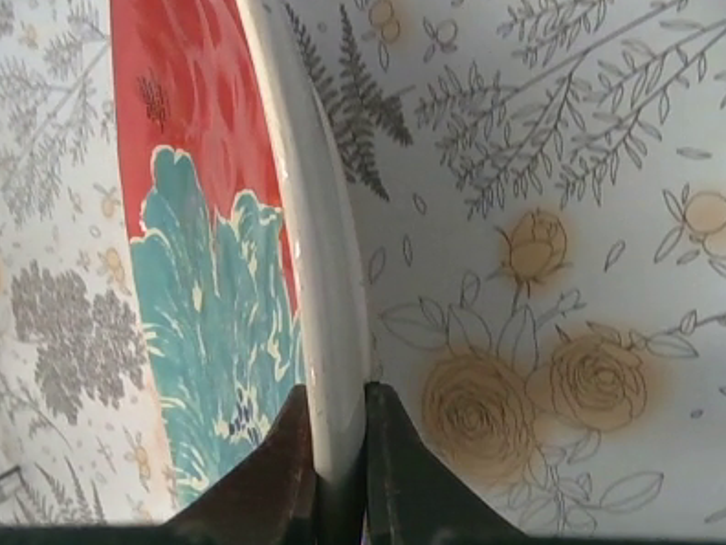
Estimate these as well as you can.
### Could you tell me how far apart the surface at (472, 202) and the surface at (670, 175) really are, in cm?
Approx. 5.4 cm

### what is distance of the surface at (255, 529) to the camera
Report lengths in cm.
Approx. 7.5 cm

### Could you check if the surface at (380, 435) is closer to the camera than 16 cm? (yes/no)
Yes

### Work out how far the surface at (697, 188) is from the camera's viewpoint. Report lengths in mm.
Approx. 168 mm

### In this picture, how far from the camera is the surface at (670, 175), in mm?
Approx. 171 mm

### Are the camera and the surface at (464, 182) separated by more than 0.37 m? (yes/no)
No

